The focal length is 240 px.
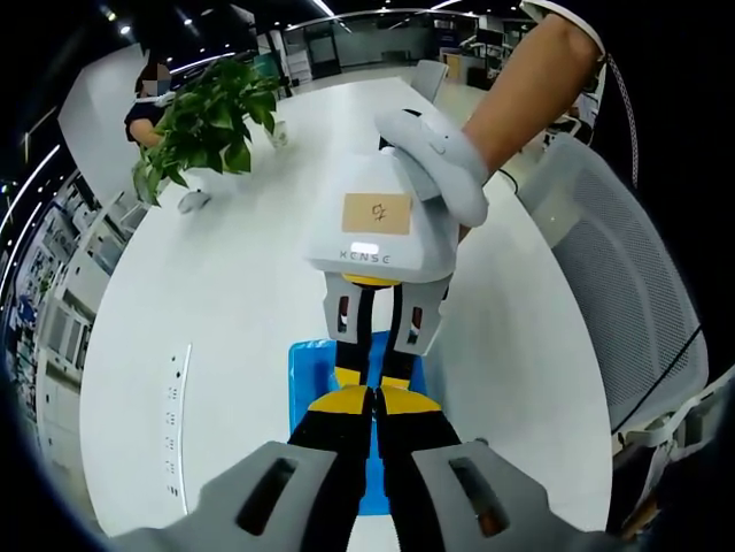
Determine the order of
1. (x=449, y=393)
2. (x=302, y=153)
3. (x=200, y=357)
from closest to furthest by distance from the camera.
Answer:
1. (x=449, y=393)
2. (x=200, y=357)
3. (x=302, y=153)

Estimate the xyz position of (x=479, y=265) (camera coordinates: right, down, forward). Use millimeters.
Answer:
(145, -17, 305)

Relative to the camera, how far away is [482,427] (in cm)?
19.4

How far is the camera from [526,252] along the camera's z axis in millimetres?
306

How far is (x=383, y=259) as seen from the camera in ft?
0.289

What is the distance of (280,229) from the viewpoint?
0.400 metres

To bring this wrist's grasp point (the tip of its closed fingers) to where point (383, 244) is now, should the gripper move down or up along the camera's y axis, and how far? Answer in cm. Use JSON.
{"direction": "up", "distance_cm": 7.0}

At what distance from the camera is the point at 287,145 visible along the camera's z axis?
0.635 meters

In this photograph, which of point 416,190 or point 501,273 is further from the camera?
point 501,273

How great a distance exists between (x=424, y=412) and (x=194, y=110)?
57.9 cm

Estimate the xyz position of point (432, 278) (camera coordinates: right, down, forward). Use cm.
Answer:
(2.5, 0.1, 9.9)

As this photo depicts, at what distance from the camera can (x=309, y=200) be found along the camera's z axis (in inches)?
17.15

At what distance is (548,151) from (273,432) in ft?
1.875

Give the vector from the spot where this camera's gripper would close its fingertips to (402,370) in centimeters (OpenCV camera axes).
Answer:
(1.8, 0.8, 4.9)

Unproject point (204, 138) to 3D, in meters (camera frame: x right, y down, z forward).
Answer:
(-0.330, -0.274, 0.336)

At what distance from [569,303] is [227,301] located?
0.497 meters

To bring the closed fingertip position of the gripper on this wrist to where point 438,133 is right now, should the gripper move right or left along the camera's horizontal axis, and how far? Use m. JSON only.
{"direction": "right", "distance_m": 0.020}

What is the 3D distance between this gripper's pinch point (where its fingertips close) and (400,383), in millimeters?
56

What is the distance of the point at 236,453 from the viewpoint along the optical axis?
0.198 meters

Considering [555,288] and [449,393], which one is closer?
[449,393]

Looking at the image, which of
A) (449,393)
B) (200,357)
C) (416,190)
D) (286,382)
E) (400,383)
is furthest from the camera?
(200,357)

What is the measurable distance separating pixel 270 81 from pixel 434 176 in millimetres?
569

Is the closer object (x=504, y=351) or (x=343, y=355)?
(x=343, y=355)

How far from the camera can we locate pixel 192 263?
15.53 inches

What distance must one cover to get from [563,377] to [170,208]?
104.2cm

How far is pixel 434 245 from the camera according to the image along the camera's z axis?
0.090m

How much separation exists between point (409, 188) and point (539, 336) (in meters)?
0.261
